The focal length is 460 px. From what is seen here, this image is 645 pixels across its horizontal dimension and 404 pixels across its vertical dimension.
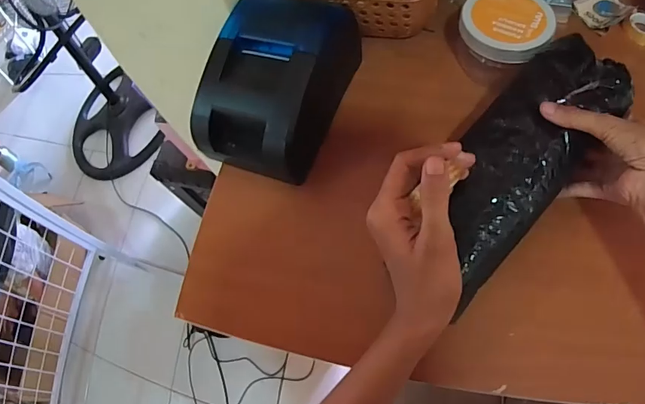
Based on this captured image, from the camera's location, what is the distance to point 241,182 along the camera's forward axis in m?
0.428

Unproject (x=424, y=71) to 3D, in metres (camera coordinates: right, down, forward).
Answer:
(0.097, -0.130, 0.441)

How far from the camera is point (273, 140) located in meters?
0.377

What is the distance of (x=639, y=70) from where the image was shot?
0.390 m

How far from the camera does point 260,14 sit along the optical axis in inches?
15.57

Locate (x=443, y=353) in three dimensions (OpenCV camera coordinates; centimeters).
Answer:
(8.8, 11.6, 33.3)

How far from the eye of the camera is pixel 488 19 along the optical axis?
373 millimetres

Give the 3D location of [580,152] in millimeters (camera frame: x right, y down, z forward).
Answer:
(206, -41, 331)

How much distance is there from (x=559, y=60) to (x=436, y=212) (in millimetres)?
179

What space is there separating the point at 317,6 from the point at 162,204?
101.4 cm

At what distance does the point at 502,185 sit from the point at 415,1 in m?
0.193

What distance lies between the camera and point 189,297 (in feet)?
1.300

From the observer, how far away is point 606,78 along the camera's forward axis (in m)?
0.308

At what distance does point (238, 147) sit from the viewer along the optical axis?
41.1 cm

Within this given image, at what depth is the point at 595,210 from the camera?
0.344 m
